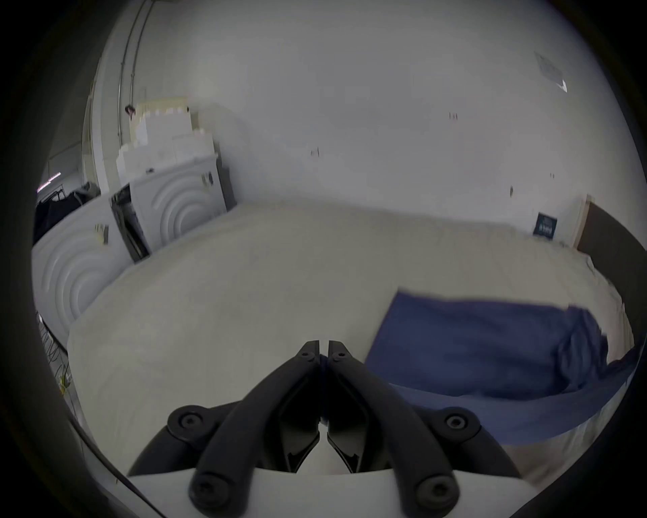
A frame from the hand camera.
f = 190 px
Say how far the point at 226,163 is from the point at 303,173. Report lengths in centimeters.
approximately 57.8cm

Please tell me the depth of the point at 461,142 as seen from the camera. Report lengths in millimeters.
approximately 566mm

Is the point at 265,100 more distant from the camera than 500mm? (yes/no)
yes

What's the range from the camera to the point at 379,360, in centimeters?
approximately 24.4cm

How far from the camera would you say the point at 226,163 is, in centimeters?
approximately 104.9cm

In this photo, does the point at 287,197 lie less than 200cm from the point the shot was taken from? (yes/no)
yes

